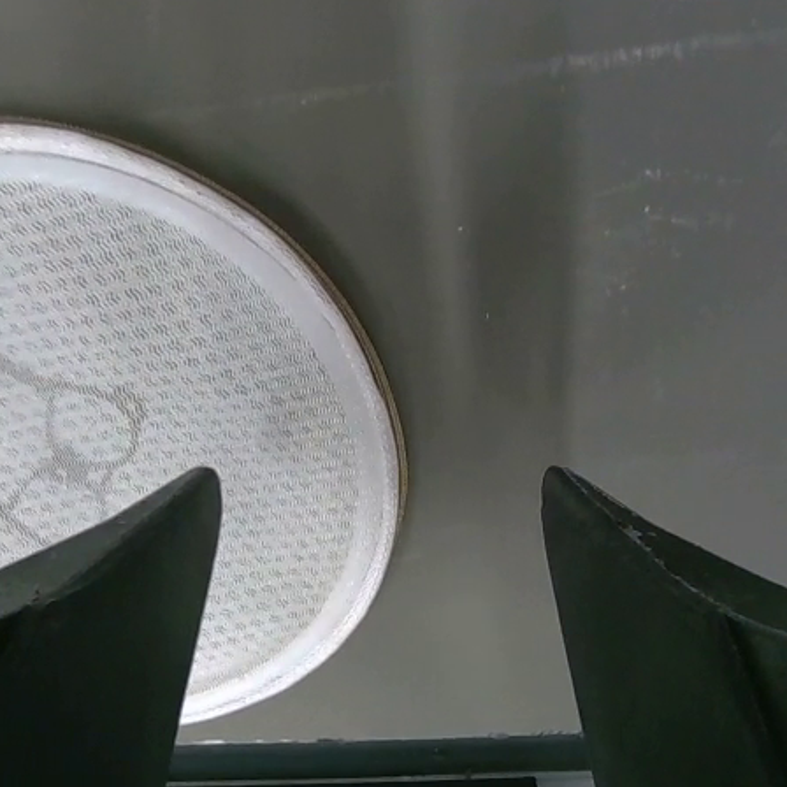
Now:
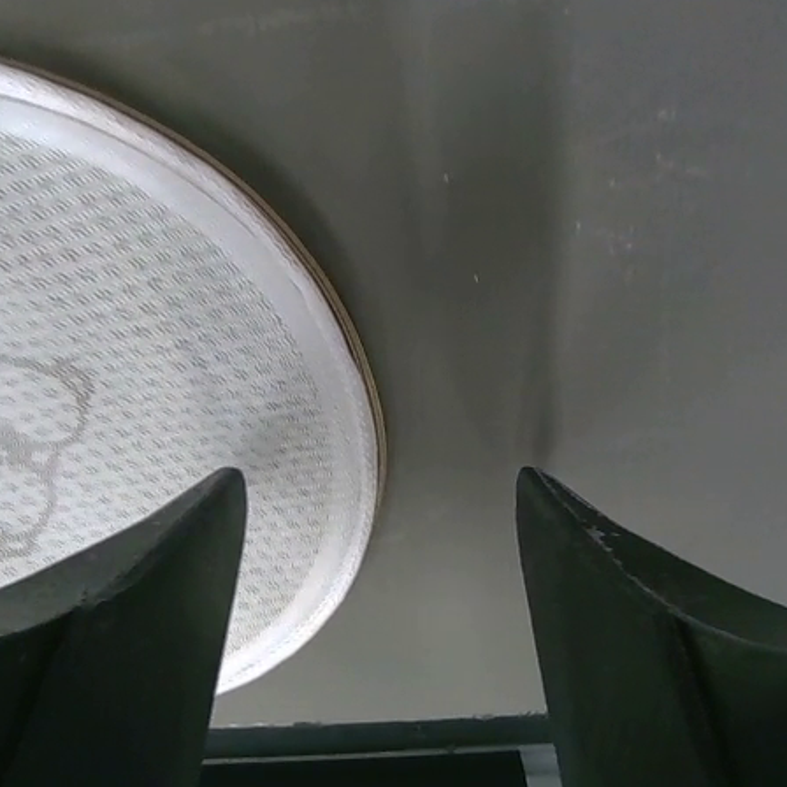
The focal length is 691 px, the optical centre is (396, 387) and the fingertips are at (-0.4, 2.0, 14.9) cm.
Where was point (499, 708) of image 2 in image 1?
[513, 727]
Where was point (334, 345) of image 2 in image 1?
[361, 374]
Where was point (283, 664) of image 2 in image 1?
[309, 677]
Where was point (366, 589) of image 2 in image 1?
[389, 603]
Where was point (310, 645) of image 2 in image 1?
[335, 658]
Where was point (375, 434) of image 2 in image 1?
[396, 456]
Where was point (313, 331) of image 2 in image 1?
[342, 361]
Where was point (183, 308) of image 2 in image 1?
[229, 341]
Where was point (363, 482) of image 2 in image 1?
[385, 500]
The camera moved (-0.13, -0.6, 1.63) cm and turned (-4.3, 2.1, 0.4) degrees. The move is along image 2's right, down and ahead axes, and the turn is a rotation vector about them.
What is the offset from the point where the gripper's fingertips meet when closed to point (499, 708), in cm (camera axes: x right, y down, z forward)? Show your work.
Same point in image 1: (513, 727)
Lens distortion: small
Without the rotation = (513, 727) rotated by (4.3, -2.1, -0.4) degrees = (486, 662)
Disparity in y = 662 − 708 = -46 px
Pixels from centre = 662 − 387 = 275 px
Depth = (focal length × move down − pixels from centre × move ahead) / disparity = (691 × (-0.6) − 275 × 1.63) / (-46) = (-414.6 − 448.25) / (-46) = -862.85 / (-46) = 18.8 cm
Right of the camera = (x − centre x) × depth / focal length = (499 − 396) × 18.8 / 691 = 2.8 cm
Down from the camera = (y − centre y) × depth / focal length = (708 − 387) × 18.8 / 691 = 8.7 cm
Offset = (right, down, depth) − fingertips = (2.8, 8.7, 18.8) − (-0.4, 2.0, 14.9) = (3.2, 6.7, 3.9) cm
Between the fingers? no
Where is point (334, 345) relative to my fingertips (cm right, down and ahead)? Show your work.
Same point in image 1: (361, 374)
Lens distortion: small
Without the rotation = (361, 374) rotated by (4.3, -2.1, -0.4) degrees = (335, 322)
Disparity in y = 322 − 345 = -23 px
Pixels from centre = 322 − 387 = -65 px
Depth = (focal length × move down − pixels from centre × move ahead) / disparity = (691 × (-0.6) − (-65) × 1.63) / (-23) = (-414.6 − (-105.95)) / (-23) = -308.65 / (-23) = 13.4 cm
Right of the camera = (x − centre x) × depth / focal length = (334 − 396) × 13.4 / 691 = -1.2 cm
Down from the camera = (y − centre y) × depth / focal length = (345 − 387) × 13.4 / 691 = -0.8 cm
Offset = (right, down, depth) − fingertips = (-1.2, -0.8, 13.4) − (-0.4, 2.0, 14.9) = (-0.8, -2.8, -1.5) cm
Between the fingers? no
